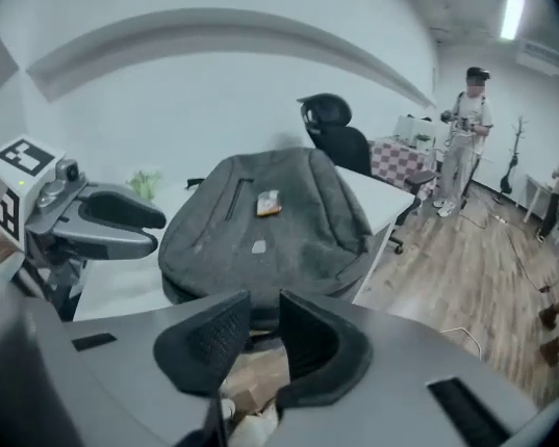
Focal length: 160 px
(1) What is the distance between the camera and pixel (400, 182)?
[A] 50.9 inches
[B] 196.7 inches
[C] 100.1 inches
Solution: A
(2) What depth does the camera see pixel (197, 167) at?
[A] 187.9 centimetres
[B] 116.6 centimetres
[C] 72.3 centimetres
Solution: C
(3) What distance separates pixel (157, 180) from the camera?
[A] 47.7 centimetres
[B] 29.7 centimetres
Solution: A
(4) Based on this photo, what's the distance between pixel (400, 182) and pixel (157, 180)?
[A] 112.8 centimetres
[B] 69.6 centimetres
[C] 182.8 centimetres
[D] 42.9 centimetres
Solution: C
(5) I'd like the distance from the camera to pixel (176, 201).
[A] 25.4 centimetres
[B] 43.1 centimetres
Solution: B
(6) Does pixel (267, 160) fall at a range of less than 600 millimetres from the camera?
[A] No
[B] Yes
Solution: B
